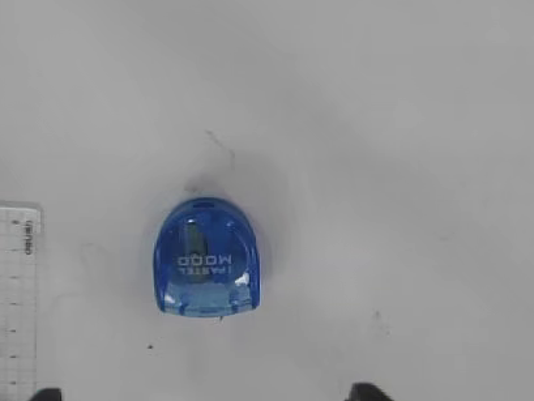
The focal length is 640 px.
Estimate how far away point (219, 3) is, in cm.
20.9
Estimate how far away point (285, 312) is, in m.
0.237
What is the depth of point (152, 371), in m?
0.246
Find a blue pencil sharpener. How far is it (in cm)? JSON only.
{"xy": [205, 248], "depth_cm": 21.2}
